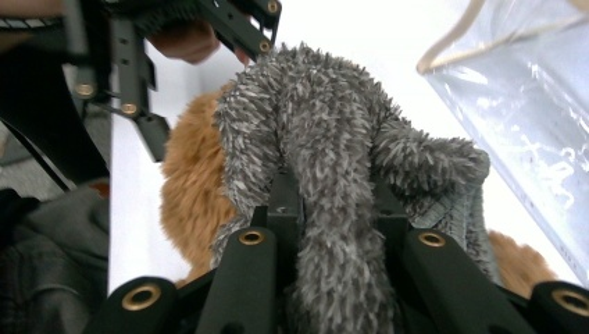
**Question:** Estimate the camera's range to the grey garment seen at 313,118.
**Answer:** Roughly 9.3 cm.

**Question:** Compared with point 68,270, is point 297,157 farther from the camera?
**Answer:** No.

**Question:** depth check: point 571,53 vs point 391,184, which is farther
**Answer:** Point 571,53.

